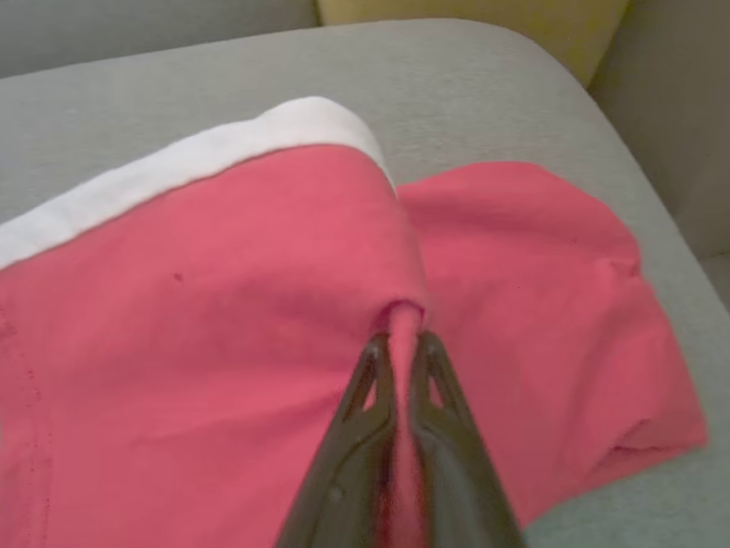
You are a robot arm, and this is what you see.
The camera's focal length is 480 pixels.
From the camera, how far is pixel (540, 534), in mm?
I'd say 180 mm.

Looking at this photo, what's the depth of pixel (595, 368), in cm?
Roughly 20.1 cm from the viewpoint.

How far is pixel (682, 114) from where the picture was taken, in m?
Around 0.484 m.

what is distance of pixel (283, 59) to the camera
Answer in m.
Pixel (283, 59) sits about 0.334 m away.

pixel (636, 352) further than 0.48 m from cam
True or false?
False.

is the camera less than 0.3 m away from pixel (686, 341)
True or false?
True.

